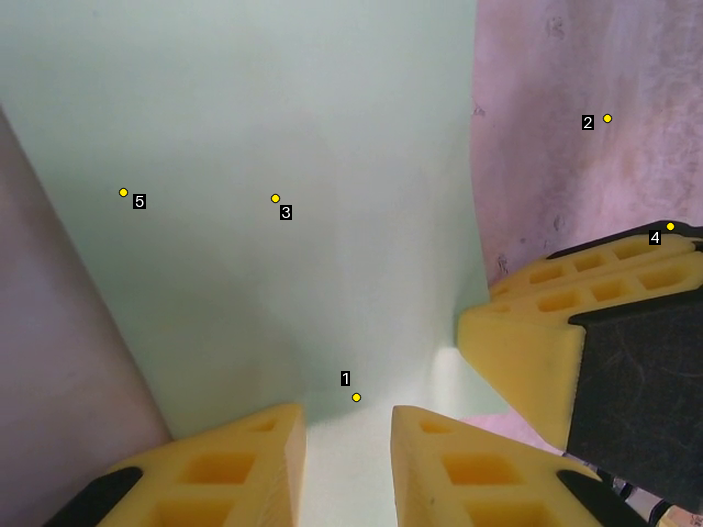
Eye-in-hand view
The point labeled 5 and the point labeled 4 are 5.3 inches apart.
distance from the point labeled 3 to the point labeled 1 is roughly 2.2 inches
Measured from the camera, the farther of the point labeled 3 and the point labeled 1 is the point labeled 1.
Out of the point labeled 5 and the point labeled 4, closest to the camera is the point labeled 5.
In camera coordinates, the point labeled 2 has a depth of 7.5 inches.
